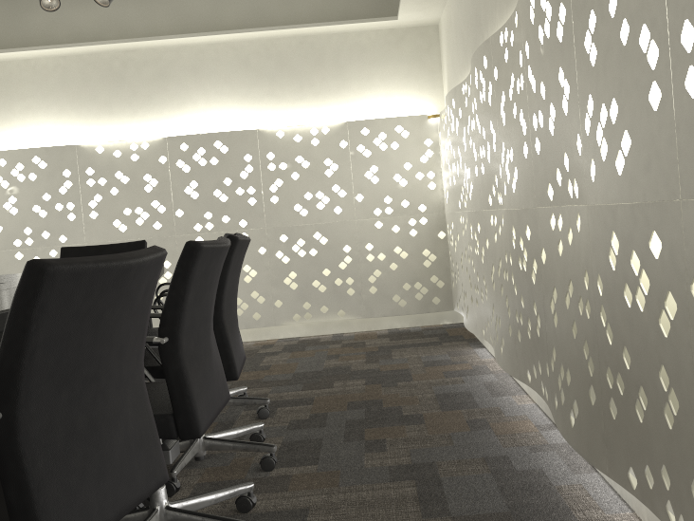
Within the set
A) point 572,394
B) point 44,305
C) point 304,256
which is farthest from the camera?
point 304,256

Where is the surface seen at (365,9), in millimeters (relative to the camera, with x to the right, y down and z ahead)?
(125, -1689, 5617)

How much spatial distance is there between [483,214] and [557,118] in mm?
1553

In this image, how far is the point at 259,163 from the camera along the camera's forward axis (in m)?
5.55

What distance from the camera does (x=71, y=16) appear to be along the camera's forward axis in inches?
223

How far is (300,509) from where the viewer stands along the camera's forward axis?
230cm

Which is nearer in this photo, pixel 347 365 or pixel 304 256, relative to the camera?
pixel 347 365

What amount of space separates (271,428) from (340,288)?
2399 millimetres

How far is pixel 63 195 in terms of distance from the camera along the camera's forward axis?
5588mm

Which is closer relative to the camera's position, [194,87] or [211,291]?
[211,291]

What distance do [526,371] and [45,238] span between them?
12.2 ft

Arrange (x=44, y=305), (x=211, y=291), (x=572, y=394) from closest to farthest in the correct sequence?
1. (x=44, y=305)
2. (x=211, y=291)
3. (x=572, y=394)

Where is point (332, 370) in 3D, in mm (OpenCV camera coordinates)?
(-75, 567, 4358)

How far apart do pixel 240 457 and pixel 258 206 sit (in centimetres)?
289

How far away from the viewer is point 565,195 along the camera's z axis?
2.25 meters

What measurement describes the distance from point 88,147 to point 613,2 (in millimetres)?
4381

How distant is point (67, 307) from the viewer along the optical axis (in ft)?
4.12

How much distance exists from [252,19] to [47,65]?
141cm

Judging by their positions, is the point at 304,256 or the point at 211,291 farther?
the point at 304,256

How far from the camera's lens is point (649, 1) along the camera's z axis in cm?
143

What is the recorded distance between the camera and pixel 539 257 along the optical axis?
2.57m

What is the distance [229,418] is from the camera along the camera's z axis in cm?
347

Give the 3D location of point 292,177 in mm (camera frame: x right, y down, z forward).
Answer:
(-358, -544, 5544)
